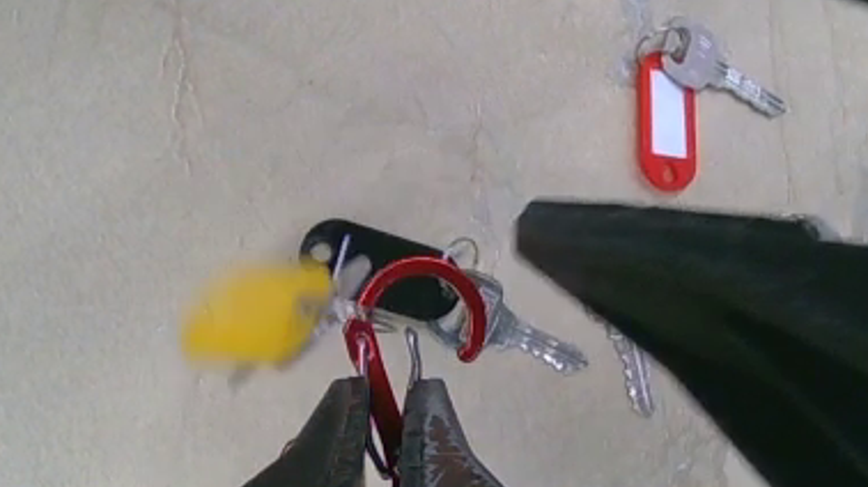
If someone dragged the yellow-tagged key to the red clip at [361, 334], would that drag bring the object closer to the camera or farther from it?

closer

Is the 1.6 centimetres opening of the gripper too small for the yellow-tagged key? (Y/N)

Y

